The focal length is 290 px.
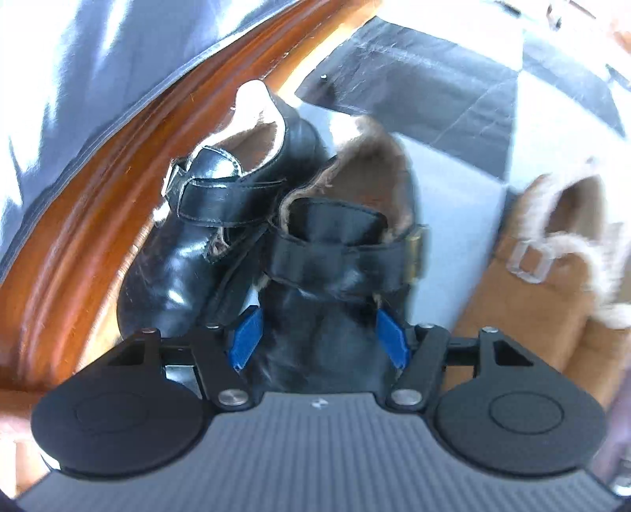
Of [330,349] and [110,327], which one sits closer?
[330,349]

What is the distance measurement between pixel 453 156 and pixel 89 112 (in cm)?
30.7

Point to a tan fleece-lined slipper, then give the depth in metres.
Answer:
(552,268), 0.145 metres

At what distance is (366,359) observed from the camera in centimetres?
13.1

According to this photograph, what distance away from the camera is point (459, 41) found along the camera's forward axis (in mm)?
340

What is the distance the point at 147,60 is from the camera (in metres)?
0.145

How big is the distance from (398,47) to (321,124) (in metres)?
0.193

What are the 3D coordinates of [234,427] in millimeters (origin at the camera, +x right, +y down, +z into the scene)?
(-17, 37, 50)

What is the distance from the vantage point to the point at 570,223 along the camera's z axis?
0.150 meters

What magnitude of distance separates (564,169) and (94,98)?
45.3 cm

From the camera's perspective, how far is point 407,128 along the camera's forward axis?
277 millimetres

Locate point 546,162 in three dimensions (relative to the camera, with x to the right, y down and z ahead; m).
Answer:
(0.267, -0.097, 0.260)

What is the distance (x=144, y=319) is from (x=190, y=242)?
5.9 centimetres

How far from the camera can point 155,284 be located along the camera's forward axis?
6.23 inches

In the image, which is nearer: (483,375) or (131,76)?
(483,375)

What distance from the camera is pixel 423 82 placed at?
302 millimetres

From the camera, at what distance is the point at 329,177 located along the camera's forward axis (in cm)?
15.1

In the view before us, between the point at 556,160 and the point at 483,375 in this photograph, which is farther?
the point at 556,160
